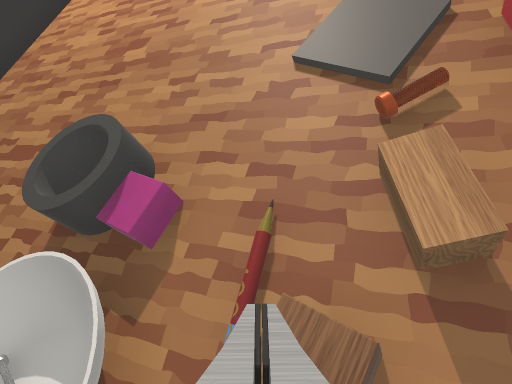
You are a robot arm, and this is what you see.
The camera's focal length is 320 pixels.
Question: how far the block at x=330, y=344 from gripper fingers
(Unit: millimetres)
Answer: 31 millimetres

Question: Give me the side offset to the bolt at x=5, y=370, measured from the fingertips. (Unit: millimetres)
Answer: left 179 millimetres

Question: Tell me the gap between the fingertips and the block at x=438, y=200. (Unit: millimetres)
Answer: 107 millimetres

Question: Where does the marker at x=253, y=268 sit laterally compared with the fingertips? (Unit: millimetres)
Answer: left 4 millimetres

Question: State the distance between the gripper fingertips and the bowl at x=50, y=321. (Unit: millimetres)
Answer: 201 millimetres

